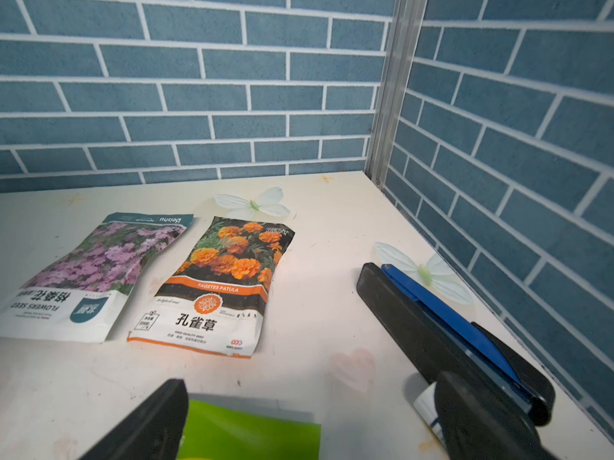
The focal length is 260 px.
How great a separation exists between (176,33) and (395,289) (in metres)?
0.40

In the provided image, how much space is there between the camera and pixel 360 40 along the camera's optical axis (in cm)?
39.4

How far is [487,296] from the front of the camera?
13.19 inches

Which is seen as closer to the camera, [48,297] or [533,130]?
[48,297]

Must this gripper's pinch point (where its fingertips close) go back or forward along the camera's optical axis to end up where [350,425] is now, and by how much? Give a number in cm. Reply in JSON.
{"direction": "forward", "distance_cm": 8.0}

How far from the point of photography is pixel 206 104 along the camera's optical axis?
15.72 inches

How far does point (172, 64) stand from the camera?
36.5 centimetres

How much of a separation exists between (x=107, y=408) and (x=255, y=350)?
104 millimetres

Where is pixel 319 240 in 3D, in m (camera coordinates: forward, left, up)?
(0.332, -0.017, -0.013)

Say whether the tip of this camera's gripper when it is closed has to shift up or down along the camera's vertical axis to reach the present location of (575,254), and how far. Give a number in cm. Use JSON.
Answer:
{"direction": "up", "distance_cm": 3.2}

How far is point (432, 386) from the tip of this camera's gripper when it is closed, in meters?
0.12

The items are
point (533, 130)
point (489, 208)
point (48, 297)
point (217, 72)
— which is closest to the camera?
point (48, 297)

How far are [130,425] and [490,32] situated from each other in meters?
0.44

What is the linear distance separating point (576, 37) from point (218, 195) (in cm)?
42.4

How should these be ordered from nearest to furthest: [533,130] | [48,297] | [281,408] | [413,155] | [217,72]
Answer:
[281,408], [48,297], [533,130], [217,72], [413,155]

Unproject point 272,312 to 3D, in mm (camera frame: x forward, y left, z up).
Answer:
(240, 32, -73)

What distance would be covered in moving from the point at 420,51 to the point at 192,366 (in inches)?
19.36

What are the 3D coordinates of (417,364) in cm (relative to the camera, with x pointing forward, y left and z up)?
(20.6, -8.9, -10.1)

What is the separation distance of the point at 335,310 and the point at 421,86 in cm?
36.0

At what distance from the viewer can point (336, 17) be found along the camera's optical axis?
0.37 metres

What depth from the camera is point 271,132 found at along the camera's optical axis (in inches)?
17.42

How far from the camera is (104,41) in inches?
13.34

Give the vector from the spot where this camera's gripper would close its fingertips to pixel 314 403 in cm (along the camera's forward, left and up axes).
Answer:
(8.9, -0.7, -6.3)

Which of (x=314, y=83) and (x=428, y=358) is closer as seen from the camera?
(x=428, y=358)

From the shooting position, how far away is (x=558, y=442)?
17.7cm

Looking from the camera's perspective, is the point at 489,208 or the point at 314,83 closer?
the point at 489,208

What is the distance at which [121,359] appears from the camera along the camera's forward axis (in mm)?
197
